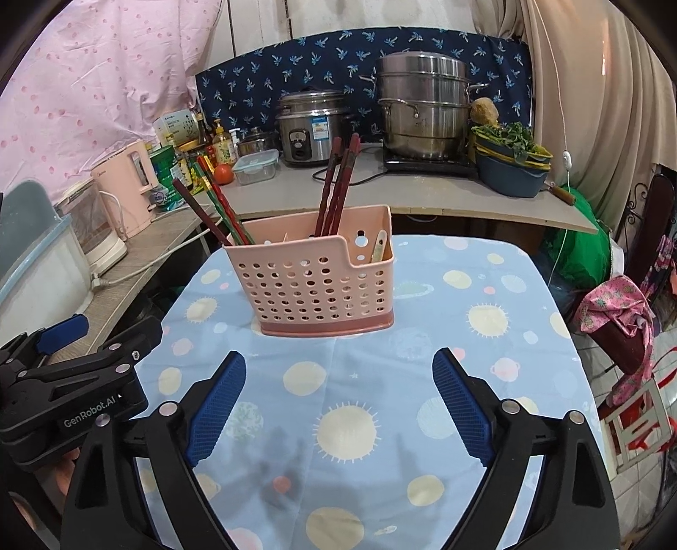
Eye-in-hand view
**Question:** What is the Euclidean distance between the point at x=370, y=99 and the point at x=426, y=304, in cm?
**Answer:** 91.1 cm

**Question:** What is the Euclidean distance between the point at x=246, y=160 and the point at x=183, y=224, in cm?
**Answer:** 37.3 cm

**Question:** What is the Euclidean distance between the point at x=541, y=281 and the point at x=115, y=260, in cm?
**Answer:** 88.5 cm

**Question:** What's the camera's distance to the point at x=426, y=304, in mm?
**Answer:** 359 mm

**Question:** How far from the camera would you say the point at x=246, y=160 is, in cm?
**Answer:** 77.9 cm

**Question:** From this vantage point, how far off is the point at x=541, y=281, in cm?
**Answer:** 36.7 cm

